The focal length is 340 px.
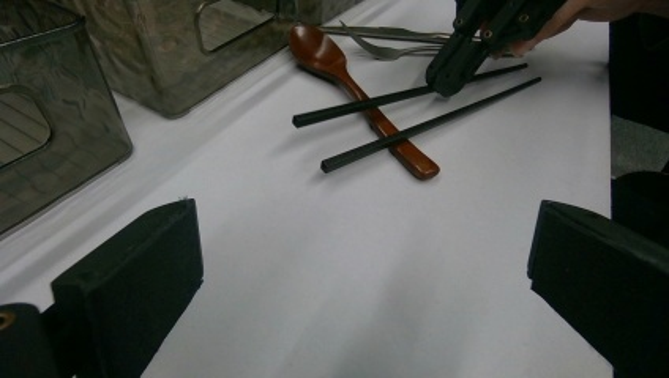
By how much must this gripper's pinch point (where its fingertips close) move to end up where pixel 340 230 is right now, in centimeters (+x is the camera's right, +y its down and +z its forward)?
(-0.7, 1.5, 6.6)

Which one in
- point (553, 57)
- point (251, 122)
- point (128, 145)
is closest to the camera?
point (128, 145)

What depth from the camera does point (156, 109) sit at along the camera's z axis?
0.225m

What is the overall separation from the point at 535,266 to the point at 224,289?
0.404 feet

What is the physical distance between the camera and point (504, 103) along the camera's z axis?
27.4 cm

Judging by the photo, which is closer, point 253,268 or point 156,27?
point 253,268

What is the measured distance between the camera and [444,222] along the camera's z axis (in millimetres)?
188

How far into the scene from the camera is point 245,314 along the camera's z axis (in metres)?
0.146

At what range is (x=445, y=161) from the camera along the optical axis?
221 mm

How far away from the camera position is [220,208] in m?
0.181

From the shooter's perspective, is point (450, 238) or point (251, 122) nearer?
point (450, 238)

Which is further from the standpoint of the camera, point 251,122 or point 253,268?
point 251,122

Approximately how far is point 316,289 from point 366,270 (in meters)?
0.026

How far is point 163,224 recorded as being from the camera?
73 millimetres

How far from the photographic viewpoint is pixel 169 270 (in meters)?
0.074

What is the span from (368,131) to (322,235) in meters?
0.092

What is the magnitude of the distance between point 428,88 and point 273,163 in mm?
133

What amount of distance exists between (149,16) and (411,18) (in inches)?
10.98

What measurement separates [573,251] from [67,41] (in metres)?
0.200

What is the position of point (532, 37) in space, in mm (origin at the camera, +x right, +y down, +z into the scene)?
(131, -100, 223)

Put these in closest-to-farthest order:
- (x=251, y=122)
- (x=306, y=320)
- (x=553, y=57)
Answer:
(x=306, y=320) → (x=251, y=122) → (x=553, y=57)

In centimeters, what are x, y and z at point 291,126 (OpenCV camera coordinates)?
(-2.8, -4.2, 23.1)

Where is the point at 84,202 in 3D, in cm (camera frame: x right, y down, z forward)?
(-13.0, 0.7, 17.7)

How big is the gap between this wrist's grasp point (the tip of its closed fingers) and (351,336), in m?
0.063

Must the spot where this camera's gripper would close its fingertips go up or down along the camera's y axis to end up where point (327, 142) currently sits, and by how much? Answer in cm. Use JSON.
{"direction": "up", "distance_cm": 3.7}

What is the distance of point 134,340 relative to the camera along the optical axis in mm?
65

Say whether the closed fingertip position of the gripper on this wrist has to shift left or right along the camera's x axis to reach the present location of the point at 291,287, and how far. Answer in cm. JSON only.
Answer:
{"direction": "left", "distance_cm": 3.0}
